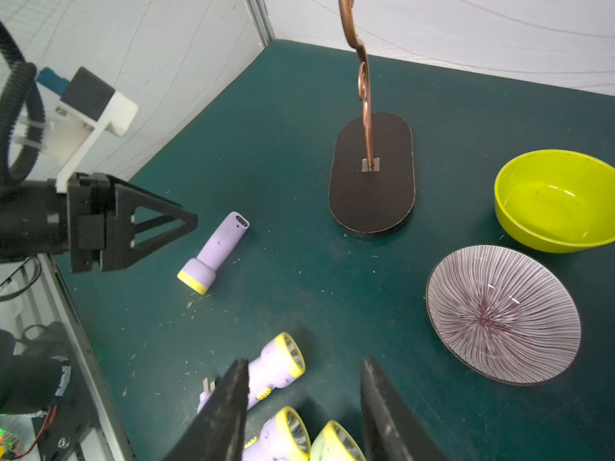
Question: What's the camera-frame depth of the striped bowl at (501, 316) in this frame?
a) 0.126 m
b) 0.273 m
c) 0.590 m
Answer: b

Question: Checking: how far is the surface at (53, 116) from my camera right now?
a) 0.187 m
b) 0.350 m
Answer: a

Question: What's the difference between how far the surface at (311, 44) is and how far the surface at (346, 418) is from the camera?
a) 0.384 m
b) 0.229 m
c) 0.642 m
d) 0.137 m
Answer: a

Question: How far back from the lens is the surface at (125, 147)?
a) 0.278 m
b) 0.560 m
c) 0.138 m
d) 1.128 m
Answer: b

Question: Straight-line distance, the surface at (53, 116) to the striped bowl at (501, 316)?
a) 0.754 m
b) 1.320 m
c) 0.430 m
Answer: c

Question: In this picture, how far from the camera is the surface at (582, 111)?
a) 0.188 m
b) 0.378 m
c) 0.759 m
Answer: b

